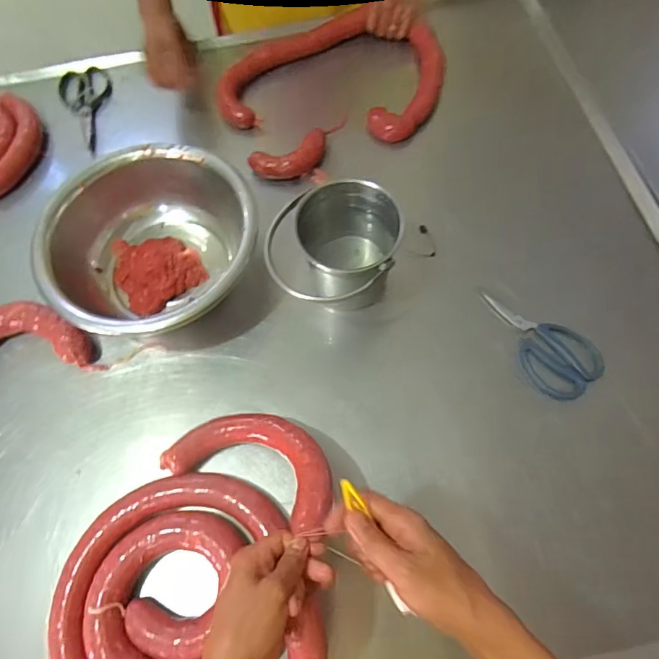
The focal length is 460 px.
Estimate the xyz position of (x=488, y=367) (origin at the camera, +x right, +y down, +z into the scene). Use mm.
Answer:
(215, 51, 620)

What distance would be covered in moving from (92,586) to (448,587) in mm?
397

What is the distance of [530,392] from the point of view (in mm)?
602

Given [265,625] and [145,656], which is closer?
[265,625]

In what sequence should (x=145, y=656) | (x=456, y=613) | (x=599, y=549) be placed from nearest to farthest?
(x=456, y=613)
(x=145, y=656)
(x=599, y=549)

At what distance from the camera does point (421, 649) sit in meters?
0.489

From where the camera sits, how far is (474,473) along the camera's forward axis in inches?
22.95

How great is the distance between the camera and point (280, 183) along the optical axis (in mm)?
770

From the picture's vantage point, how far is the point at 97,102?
0.837m

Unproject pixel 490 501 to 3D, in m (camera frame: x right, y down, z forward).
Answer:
(0.200, 0.212, 0.568)

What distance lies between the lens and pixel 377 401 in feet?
2.078

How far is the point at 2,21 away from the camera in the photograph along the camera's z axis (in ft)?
5.437

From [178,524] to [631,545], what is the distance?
1.734 ft

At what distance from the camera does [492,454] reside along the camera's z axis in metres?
0.589

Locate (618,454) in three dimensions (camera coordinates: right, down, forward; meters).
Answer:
(0.361, 0.156, 0.576)

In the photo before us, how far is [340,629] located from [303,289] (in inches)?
18.16

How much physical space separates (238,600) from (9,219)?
2.541ft

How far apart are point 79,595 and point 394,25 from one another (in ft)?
3.263

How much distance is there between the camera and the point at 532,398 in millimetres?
599

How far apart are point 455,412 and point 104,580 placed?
18.25 inches

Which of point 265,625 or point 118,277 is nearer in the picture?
point 265,625

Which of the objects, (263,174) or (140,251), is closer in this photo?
(140,251)

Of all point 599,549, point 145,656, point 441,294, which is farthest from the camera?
point 441,294
